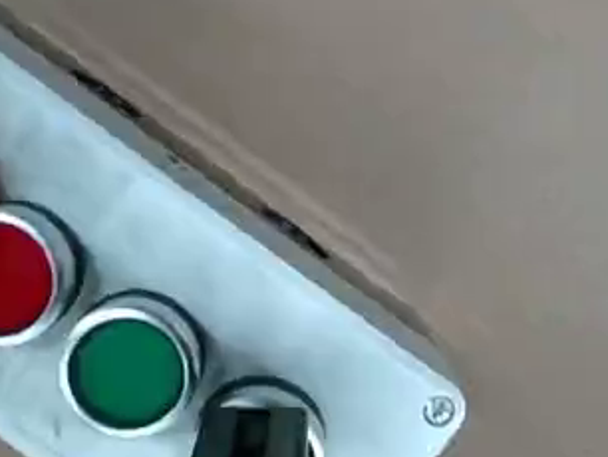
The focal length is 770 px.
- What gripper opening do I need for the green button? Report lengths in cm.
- That'd be about 2 cm.
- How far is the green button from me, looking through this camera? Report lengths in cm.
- Its depth is about 16 cm.
